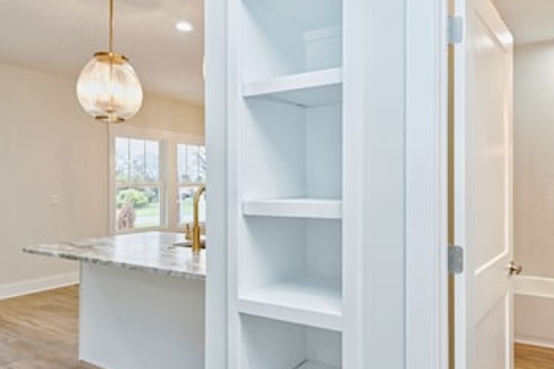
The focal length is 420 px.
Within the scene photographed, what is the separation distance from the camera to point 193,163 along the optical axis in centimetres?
725

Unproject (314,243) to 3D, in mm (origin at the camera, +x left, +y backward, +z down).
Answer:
(-167, -1769, 248)

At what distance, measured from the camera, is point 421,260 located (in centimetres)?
113

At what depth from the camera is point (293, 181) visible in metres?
1.71

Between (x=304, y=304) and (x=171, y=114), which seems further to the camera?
(x=171, y=114)

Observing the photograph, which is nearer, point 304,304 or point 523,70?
point 304,304

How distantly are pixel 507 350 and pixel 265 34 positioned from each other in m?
1.67

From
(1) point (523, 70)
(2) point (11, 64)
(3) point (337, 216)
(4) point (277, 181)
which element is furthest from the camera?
(2) point (11, 64)

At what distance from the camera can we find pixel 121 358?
3075 mm

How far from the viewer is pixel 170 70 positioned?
527cm

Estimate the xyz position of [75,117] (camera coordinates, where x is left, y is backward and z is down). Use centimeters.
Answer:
(246, -583, -83)

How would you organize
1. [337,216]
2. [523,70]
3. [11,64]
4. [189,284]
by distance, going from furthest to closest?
[11,64], [523,70], [189,284], [337,216]

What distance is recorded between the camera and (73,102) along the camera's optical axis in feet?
19.1

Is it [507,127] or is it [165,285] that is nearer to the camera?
[507,127]

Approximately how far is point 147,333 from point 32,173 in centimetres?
344

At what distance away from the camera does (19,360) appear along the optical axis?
3.40 m

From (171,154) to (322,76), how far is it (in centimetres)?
578

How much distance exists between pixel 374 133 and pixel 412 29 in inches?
12.3

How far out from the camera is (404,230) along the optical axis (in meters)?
1.18

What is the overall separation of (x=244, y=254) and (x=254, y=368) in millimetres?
421

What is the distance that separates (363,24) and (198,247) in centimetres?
196

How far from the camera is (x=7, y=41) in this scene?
14.7 feet

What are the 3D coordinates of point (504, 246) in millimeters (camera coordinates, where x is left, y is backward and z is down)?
(-953, -1625, 260)
